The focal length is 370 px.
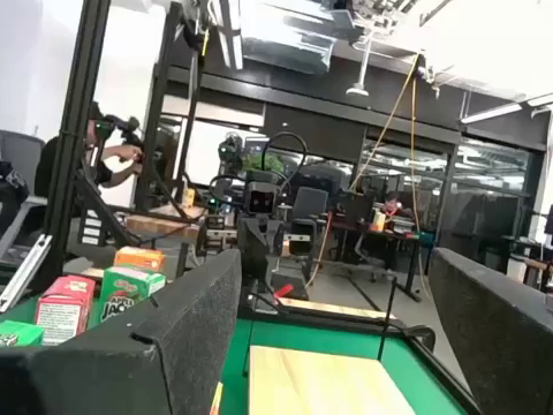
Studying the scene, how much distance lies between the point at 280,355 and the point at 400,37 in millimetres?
4246

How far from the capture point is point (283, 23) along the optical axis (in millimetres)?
3904

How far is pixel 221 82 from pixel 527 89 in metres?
3.734

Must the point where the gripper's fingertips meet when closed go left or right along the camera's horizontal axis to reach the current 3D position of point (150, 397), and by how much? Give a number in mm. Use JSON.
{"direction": "left", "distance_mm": 39}

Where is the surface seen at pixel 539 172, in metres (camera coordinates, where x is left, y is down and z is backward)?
(-3.681, -0.490, -4.945)

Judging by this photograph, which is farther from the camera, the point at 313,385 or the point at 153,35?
the point at 153,35

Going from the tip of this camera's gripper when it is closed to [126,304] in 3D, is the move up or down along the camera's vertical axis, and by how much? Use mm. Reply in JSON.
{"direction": "down", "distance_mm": 113}

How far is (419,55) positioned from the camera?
4.094m

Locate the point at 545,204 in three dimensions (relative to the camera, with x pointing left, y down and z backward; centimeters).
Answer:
(-355.9, -3.6, -467.1)

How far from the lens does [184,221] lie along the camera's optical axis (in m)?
1.961

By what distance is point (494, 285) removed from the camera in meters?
0.078

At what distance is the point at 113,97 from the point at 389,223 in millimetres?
3445

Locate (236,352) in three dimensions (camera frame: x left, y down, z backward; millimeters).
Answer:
(63, 233, -613)

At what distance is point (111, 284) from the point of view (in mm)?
533

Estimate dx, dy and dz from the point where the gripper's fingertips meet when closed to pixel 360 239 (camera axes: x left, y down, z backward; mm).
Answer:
(-1074, 396, -4745)

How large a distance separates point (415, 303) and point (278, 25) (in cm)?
341.5

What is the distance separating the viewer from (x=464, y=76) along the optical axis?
175.23 inches

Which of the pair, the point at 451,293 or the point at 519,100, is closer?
the point at 451,293

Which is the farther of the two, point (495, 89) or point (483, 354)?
point (495, 89)

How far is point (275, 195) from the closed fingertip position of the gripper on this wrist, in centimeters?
51.5

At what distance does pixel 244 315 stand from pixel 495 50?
4226 mm

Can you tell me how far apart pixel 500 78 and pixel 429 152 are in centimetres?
119.9

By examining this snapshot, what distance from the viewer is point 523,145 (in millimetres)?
4912

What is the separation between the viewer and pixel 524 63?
3.819 meters

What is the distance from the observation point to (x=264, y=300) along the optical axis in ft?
2.628

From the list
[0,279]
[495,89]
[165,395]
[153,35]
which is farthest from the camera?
[495,89]

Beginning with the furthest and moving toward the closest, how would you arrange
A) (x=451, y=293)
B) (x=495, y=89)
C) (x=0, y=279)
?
(x=495, y=89) > (x=0, y=279) > (x=451, y=293)
